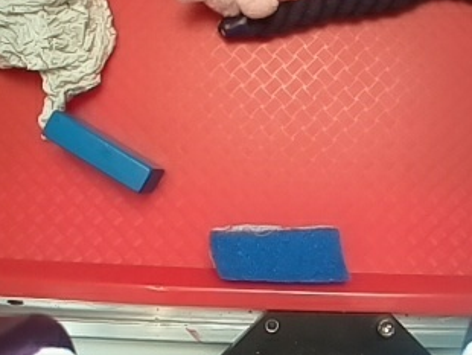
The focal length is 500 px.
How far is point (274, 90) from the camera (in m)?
0.28
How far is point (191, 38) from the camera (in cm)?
28.6
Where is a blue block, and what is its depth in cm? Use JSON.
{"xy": [102, 153], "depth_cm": 25.7}
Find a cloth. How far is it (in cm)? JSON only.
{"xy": [35, 31], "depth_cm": 26.8}
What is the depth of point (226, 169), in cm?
28.1
